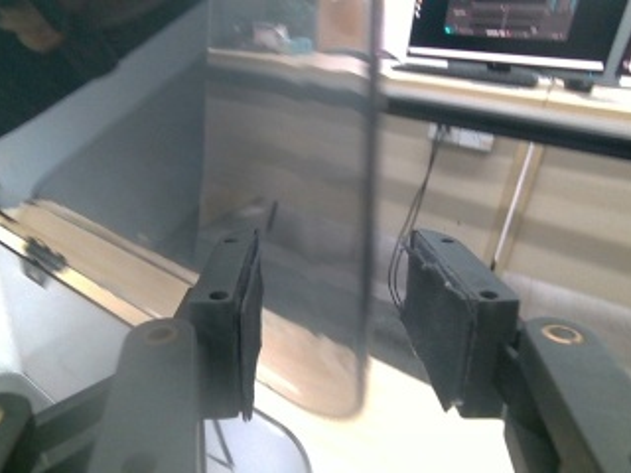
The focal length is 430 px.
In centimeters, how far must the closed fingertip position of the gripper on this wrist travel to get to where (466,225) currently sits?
125.4

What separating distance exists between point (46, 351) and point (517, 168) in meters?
1.186

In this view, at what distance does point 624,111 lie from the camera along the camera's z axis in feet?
3.307

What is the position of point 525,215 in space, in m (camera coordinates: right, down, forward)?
(0.580, -0.058, 1.205)

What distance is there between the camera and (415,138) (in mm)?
1244

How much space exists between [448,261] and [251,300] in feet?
0.132

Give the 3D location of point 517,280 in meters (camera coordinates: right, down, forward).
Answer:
(0.596, 0.131, 1.286)

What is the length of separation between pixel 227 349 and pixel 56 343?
0.188 metres

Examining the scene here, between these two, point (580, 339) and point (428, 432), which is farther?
point (428, 432)

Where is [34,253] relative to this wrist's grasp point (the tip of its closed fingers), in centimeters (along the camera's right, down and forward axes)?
(-14.0, 0.2, 8.8)

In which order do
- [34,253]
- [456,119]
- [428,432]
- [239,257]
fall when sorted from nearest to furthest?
[239,257]
[34,253]
[428,432]
[456,119]

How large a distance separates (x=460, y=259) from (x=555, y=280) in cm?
132.2

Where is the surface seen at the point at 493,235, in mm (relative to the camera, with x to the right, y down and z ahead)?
(516, -3, 1261)

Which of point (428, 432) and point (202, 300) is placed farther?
point (428, 432)

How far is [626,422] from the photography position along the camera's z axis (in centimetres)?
5.2

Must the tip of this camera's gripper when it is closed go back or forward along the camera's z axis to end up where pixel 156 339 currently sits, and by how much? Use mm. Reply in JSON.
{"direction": "back", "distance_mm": 47}

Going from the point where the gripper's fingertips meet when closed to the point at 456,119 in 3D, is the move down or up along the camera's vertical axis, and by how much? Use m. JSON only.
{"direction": "up", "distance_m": 0.234}

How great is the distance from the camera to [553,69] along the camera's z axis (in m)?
1.327

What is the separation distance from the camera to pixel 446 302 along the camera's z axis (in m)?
0.081

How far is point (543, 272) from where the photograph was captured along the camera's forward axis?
1243 millimetres

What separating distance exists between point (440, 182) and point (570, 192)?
1.075 feet

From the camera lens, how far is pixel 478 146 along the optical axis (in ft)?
3.857

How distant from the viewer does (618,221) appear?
1.101 m

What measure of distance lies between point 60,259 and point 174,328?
0.164 metres

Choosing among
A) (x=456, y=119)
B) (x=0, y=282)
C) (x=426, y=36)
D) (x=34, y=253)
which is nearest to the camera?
(x=34, y=253)

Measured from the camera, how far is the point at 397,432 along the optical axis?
0.267 m

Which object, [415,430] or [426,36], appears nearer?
[415,430]
